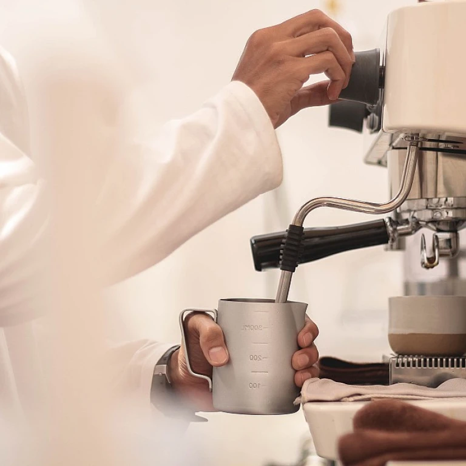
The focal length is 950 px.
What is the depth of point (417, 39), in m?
0.725
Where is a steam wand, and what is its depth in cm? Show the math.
Position in the image: (343, 204)
Endpoints: (275, 300), (417, 161)
Span in pixels = √((417 - 275)² + (300 - 161)²) = 199 px
Actual span ≈ 16.1 cm
Distance from the camera = focal length × actual span / span in pixels = 950 × 16.1 / 199 = 76.9 cm
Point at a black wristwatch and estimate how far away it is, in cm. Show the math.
Position in the image: (168, 392)
Endpoints: (157, 361), (179, 417)
Span in pixels = √((179 - 157)² + (417 - 361)²) = 60 px
Actual span ≈ 5.8 cm
Distance from the camera = focal length × actual span / span in pixels = 950 × 5.8 / 60 = 91.8 cm
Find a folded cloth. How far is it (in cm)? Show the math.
Position in the image: (354, 372)
Endpoints: (318, 367), (388, 376)
Span in pixels = √((388 - 318)² + (376 - 367)²) = 71 px
Actual span ≈ 6.7 cm
Distance from the camera = focal length × actual span / span in pixels = 950 × 6.7 / 71 = 89.6 cm
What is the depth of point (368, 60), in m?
0.793
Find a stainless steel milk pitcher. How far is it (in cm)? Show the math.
Position in the image: (255, 355)
Endpoints: (252, 414), (257, 300)
Span in pixels = √((257 - 252)² + (414 - 300)²) = 114 px
Actual span ≈ 9.1 cm
Distance from the camera = focal length × actual span / span in pixels = 950 × 9.1 / 114 = 75.8 cm
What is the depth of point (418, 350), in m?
0.869
